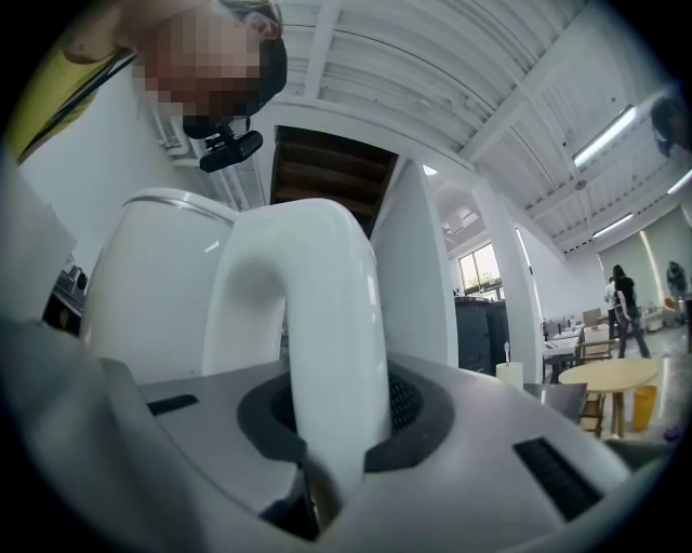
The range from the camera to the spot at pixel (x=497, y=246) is 1.3 metres.
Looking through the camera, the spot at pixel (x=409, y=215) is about 1.4 metres away.
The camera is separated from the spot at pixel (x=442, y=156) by 1.3 metres.
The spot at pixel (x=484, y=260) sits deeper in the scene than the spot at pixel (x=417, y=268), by 2.4 metres.
